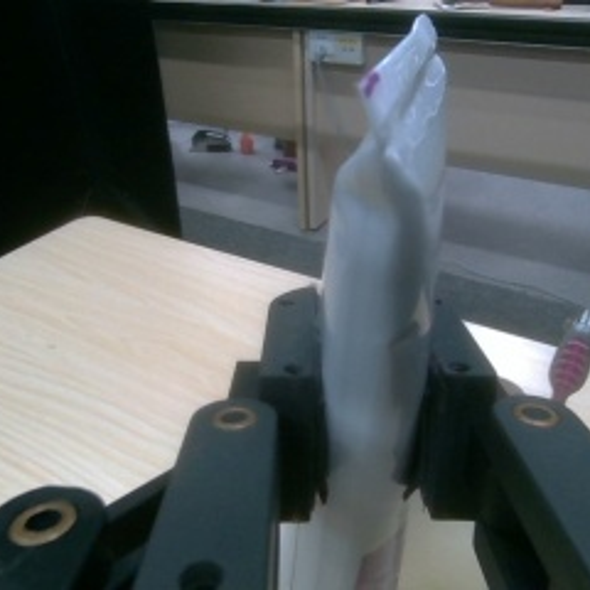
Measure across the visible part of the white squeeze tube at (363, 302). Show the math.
True size ~ 1.5 cm
Edge pixels: (323, 297), (430, 311)
Apparent size = sqrt((430 - 323)**2 + (311 - 297)**2) = 108 px
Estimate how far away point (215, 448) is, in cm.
6.5
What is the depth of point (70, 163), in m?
1.508
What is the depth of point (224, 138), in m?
2.726
